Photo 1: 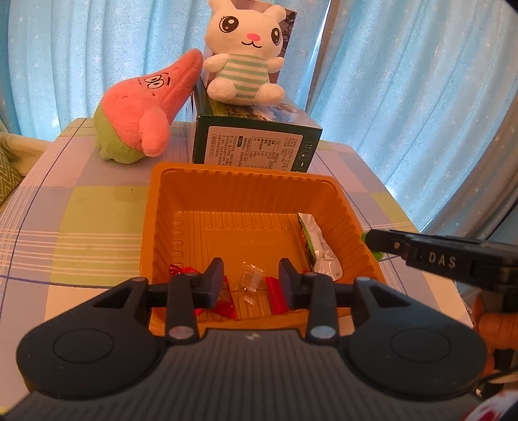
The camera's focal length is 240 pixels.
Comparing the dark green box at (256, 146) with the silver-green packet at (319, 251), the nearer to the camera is the silver-green packet.
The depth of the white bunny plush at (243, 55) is 29.4 cm.
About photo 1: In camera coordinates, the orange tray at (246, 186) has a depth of 33.3 cm.
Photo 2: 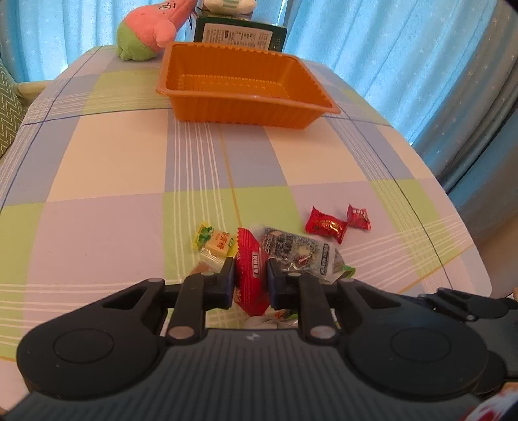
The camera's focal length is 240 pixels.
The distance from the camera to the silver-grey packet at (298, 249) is 21.1 cm.
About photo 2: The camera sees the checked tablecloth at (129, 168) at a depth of 25.5 cm.
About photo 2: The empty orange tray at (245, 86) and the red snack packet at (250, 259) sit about 38.6 cm from each other.
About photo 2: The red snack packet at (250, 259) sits 14.3 cm from the camera.
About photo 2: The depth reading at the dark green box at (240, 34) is 42.1 cm.
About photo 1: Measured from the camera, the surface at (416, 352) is 4.3 cm away.
